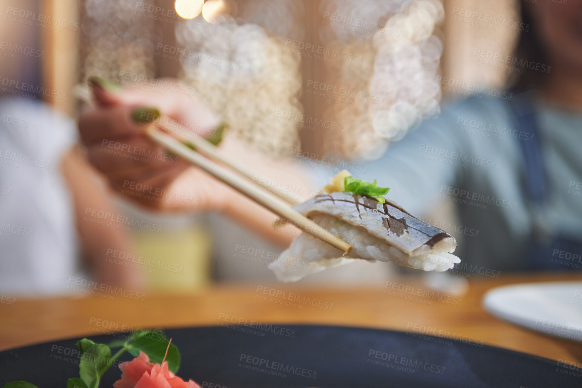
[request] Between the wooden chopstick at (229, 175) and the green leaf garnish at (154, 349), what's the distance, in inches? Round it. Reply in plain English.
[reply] 3 inches
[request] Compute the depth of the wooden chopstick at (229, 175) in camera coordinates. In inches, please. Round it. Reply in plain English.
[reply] Its depth is about 11 inches.
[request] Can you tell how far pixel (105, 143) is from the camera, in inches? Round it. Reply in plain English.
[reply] About 15 inches.
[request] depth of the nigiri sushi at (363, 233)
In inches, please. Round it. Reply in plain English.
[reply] Estimated at 10 inches.
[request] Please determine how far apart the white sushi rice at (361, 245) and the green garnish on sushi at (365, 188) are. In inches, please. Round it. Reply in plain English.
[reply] Best guess: 1 inch.
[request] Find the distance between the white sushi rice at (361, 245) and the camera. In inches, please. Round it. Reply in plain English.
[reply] I'd estimate 10 inches.
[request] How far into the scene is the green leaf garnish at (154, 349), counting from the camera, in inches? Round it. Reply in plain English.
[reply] About 10 inches from the camera.
